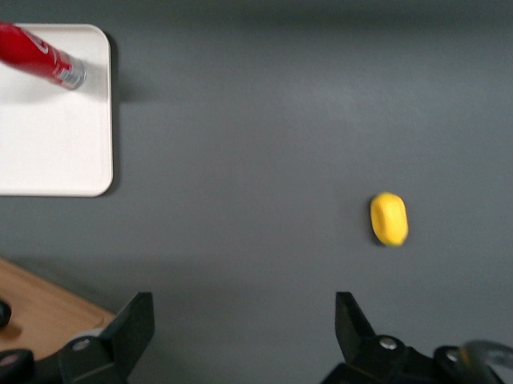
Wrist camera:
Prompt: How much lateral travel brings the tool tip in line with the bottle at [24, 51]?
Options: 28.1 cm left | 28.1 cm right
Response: 28.1 cm left

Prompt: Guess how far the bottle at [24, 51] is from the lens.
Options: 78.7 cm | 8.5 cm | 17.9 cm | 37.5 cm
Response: 37.5 cm

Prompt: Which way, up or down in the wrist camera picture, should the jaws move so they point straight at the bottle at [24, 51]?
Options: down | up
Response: up

